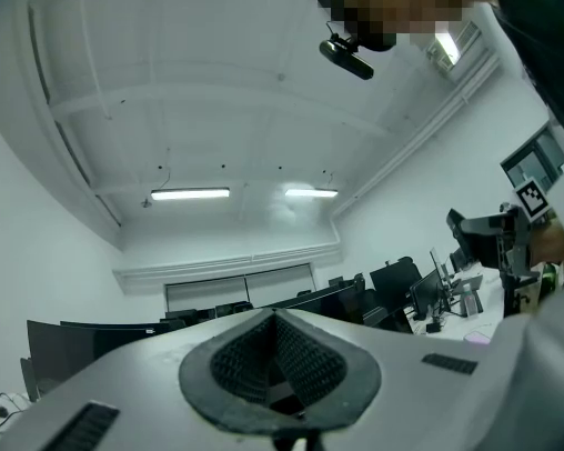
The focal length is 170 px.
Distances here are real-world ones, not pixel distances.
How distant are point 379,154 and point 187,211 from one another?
177.29 inches

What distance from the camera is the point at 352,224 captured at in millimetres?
4272

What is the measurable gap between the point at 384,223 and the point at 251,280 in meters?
3.372

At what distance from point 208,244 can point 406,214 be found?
4231 millimetres

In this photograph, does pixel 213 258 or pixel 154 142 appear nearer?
pixel 154 142

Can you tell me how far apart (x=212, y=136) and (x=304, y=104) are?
139.7 cm

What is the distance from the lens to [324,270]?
4489 mm

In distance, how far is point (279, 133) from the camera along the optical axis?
8.232 feet

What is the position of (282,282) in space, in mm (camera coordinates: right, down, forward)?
(19, 1466, 4138)

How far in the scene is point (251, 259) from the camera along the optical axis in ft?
11.339

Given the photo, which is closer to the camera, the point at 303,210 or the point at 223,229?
the point at 223,229

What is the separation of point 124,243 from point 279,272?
3711 mm

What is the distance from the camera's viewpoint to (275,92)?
1801mm

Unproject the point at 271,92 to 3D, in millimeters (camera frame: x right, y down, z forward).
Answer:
(-120, -1663, 1772)

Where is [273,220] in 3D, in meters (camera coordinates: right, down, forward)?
(-0.210, -0.127, 4.205)

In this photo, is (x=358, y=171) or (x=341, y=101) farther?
(x=358, y=171)

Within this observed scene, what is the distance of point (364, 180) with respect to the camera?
380.5cm

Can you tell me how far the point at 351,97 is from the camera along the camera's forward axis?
2.137 m

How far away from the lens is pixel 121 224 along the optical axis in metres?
2.863

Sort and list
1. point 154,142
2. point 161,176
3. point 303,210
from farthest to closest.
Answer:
1. point 303,210
2. point 161,176
3. point 154,142

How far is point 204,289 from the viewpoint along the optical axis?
11.178 ft

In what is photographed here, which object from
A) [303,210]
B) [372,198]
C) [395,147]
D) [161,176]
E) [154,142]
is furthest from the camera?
[303,210]

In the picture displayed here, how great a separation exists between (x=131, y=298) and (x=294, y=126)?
14.789ft
